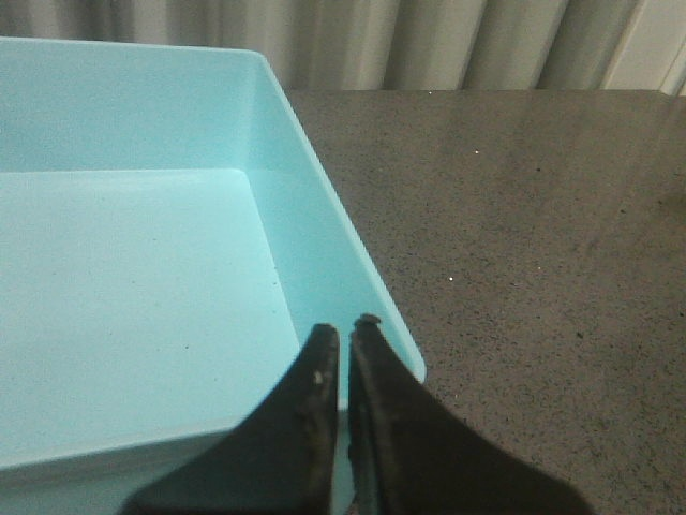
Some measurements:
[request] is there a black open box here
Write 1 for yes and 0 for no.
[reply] 0
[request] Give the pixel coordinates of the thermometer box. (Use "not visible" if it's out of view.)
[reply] not visible
[request] Give me the depth of the blue box seen at x=139, y=290. Say it as you would aloud. (Use "not visible" if it's out of view.)
[reply] Thirty-two centimetres
